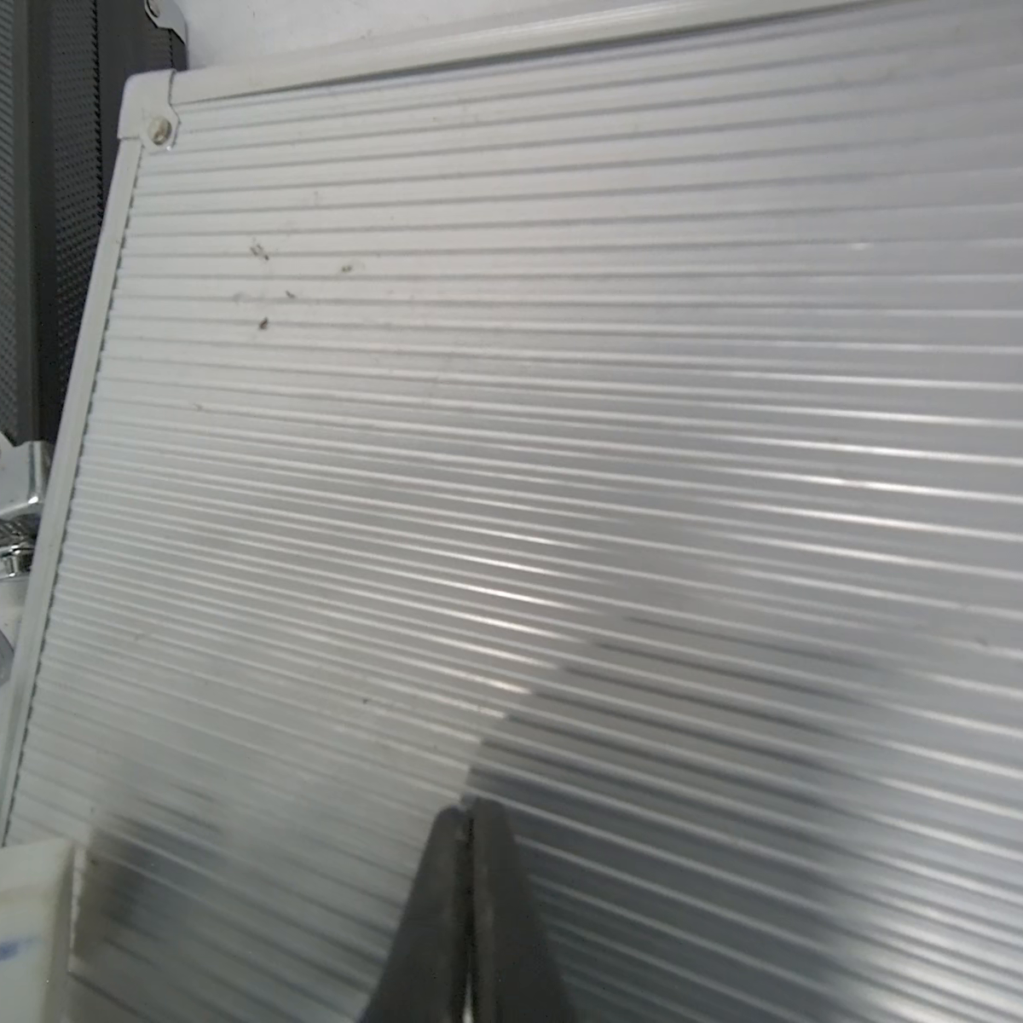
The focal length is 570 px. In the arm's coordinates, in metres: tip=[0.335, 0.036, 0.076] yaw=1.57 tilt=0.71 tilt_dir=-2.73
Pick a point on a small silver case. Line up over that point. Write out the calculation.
Small silver case: pixel (558, 400)
Spot straight below the gripper: (487, 825)
Gap right in the picture ~ 0.015 m
Gap up in the picture ~ 0.070 m
Picture right, in the arm's axes = (cos(yaw), sin(yaw)) = (cos(1.57), sin(1.57)) = (0.001, 1.000)
Picture up, in the arm's axes = (-sin(yaw), cos(yaw)) = (-1.000, 0.001)
Move = gap right * picture right + gap up * picture up = 0.015 * (0.001, 1.000) + 0.070 * (-1.000, 0.001) = (-0.070, 0.015) m
Goal = tip + move = (0.335, 0.036) + (-0.070, 0.015) = (0.265, 0.051) m
Distance to move = sqrt((-0.070)**2 + 0.015**2) = 0.072 m
Lined up to begin with (within 0.02 m)? 0.072 >= 0.02, so no
